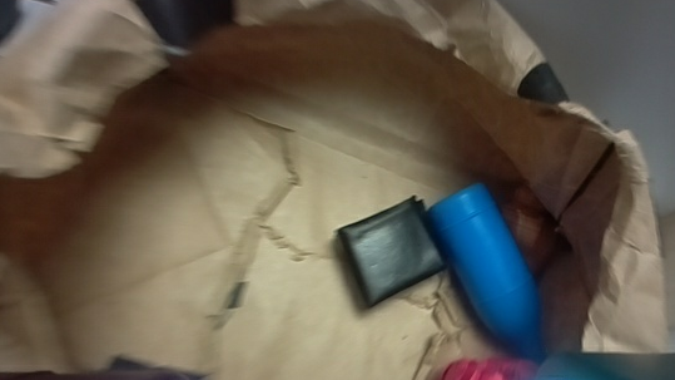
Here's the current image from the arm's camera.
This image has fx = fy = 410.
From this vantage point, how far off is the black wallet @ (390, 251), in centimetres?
The depth is 24.3 centimetres.
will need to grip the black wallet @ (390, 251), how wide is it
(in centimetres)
Probably around 5.5 centimetres.
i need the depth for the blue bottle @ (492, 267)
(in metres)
Depth: 0.235 metres.
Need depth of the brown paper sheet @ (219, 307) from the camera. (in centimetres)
I'd estimate 23.8 centimetres.
